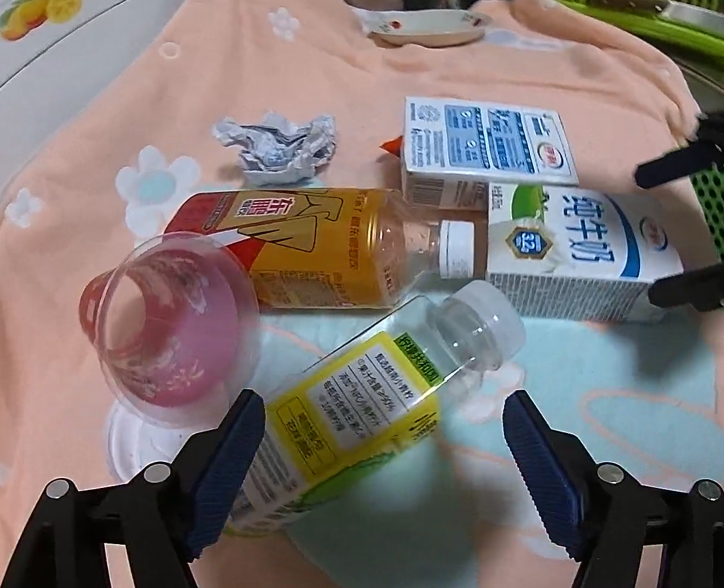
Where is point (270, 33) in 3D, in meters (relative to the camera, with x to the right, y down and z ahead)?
(-0.114, -0.310, 0.368)

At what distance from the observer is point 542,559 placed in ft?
0.404

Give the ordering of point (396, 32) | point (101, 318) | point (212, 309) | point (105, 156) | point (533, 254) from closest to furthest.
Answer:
point (101, 318)
point (533, 254)
point (212, 309)
point (105, 156)
point (396, 32)

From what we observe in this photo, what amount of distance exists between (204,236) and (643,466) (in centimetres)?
24.7

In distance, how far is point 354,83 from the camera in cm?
39.6

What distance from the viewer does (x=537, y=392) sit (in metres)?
0.170

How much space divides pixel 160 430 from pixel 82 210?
209 millimetres

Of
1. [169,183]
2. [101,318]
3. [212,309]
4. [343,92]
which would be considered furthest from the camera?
[343,92]

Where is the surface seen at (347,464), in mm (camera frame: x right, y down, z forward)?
(-6, 61, 127)

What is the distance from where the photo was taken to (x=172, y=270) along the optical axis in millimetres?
207

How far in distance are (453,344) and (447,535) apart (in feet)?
0.289

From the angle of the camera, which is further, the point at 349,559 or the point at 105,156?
the point at 105,156

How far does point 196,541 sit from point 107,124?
0.369 m

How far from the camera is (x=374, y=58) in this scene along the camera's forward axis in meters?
0.413

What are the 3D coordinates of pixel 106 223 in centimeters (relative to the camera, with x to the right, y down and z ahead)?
(-23.5, -6.5, 28.9)

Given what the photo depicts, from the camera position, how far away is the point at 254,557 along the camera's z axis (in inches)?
5.99

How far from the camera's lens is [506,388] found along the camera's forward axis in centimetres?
17.6

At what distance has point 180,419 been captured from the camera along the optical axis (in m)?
0.166

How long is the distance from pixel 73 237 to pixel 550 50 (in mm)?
595

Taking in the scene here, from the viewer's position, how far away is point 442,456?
165mm

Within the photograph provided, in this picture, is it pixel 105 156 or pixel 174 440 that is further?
pixel 105 156

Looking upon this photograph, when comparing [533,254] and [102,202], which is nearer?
[533,254]

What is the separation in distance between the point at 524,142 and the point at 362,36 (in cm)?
38.3
